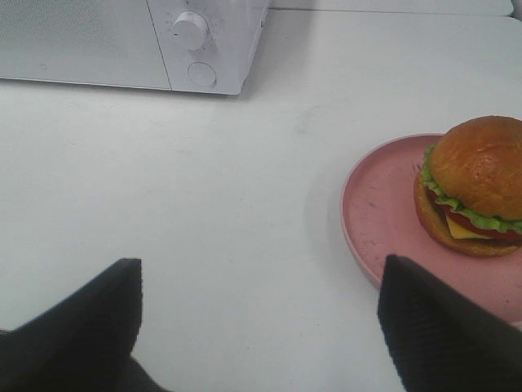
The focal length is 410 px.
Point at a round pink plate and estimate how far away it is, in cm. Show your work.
Location: (379, 205)
Edge pixels: (365, 157), (473, 300)
Size in the image = sqrt((473 - 365)^2 + (300 - 157)^2) = 179 px
Physical size ≈ 16.2 cm
Depth = focal length * physical size / size in the image = 410 * 16.2 / 179 = 37.1 cm
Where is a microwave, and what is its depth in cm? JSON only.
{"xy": [123, 42], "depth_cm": 49.3}
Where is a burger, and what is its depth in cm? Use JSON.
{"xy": [477, 184], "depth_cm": 31.2}
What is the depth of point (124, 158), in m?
0.487
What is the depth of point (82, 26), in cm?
48.6
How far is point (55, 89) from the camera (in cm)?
57.8
